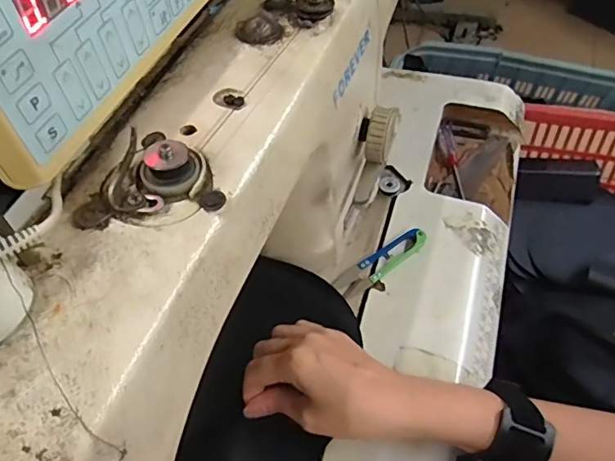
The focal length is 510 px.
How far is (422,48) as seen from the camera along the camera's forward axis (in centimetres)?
127.5

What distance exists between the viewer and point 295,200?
1.250ft

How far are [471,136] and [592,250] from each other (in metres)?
0.277

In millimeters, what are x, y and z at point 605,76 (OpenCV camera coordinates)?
(656, -339, 1132)

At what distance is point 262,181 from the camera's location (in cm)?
26.1

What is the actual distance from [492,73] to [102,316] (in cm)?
126.4

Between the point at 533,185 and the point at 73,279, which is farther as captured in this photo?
the point at 533,185

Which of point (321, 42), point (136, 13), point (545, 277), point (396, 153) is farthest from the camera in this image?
point (545, 277)

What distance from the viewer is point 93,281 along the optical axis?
0.205 meters

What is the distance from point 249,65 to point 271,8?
0.203 feet

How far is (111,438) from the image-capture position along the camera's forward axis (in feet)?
0.593

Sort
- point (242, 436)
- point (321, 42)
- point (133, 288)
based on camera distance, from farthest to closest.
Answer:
point (242, 436), point (321, 42), point (133, 288)

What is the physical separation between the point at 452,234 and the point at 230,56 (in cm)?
28.7

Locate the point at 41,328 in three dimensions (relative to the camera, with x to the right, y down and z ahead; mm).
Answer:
(-100, 37, 193)

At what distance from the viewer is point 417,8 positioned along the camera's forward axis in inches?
71.94

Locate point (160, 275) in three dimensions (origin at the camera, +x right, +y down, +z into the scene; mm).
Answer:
(-60, 18, 211)

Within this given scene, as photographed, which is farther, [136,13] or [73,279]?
[136,13]

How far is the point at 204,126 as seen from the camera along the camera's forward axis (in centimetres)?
26.3

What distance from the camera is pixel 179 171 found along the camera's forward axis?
23.7 cm

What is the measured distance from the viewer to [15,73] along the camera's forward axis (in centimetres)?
20.2

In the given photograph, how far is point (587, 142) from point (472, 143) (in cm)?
29.5

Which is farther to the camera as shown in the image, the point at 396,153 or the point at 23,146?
the point at 396,153

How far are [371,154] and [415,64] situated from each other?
94.7 centimetres
